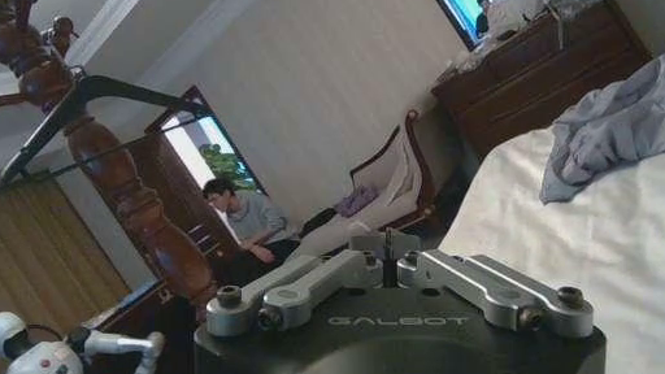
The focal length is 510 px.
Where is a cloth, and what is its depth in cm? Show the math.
Position in the image: (260, 214)
Opposite edges: (227, 215), (286, 218)
Size in the image = √((286 - 227)² + (218 - 215)²) = 59 px
Actual size ≈ 45.3 cm
Depth = focal length · actual size / size in the image = 510 · 45.3 / 59 = 391.6 cm
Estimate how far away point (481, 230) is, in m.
1.183
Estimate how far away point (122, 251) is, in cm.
492.3
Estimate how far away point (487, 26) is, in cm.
332.0
